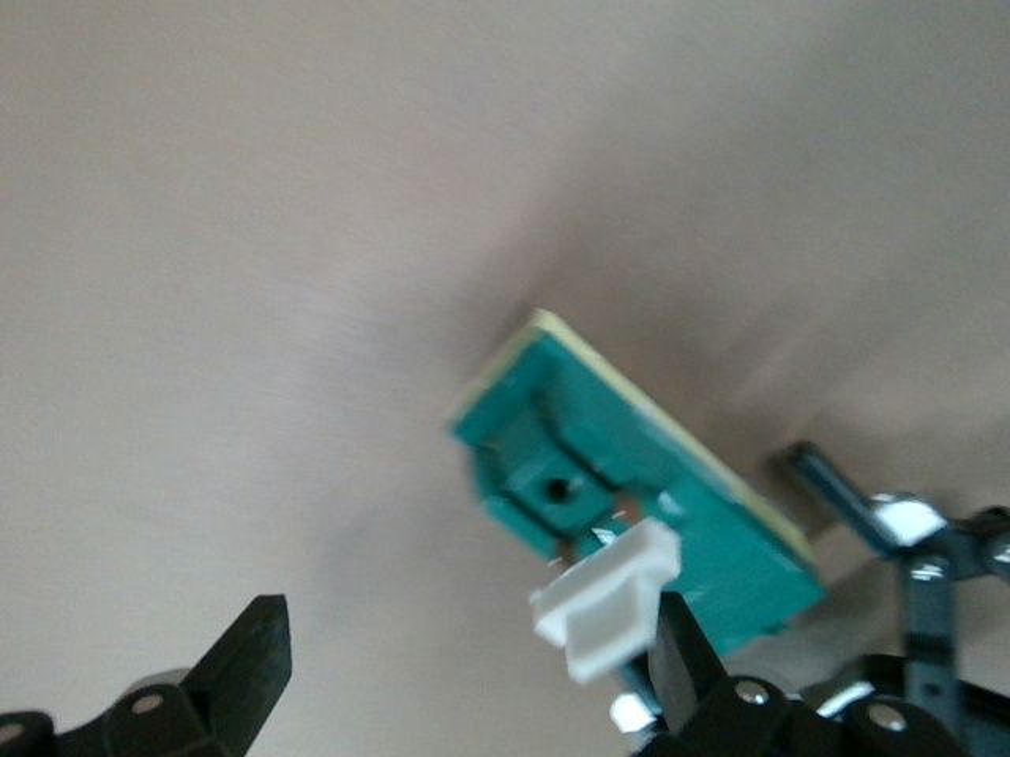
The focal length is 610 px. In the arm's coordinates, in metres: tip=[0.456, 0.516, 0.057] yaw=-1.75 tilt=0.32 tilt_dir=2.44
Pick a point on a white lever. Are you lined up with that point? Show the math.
White lever: pixel (608, 614)
Where the gripper would land: (501, 491)
Gap right in the picture ≈ 0.037 m
Gap up in the picture ≈ 0.012 m (as if seen from straight overhead; perspective puts the point's pixel below the landing spot)
Picture right, in the arm's axes = (cos(yaw), sin(yaw)) = (cos(-1.75), sin(-1.75)) = (-0.178, -0.984)
Picture up, in the arm's axes = (-sin(yaw), cos(yaw)) = (0.984, -0.178)
Move = gap right · picture right + gap up · picture up = 0.037 · (-0.178, -0.984) + 0.012 · (0.984, -0.178) = (0.005, -0.039) m
Goal = tip + move = (0.456, 0.516) + (0.005, -0.039) = (0.461, 0.477) m
Distance to move = √(0.005² + (-0.039)²) = 0.039 m
Lined up (within 0.02 m)? 0.039 ≥ 0.02, so no
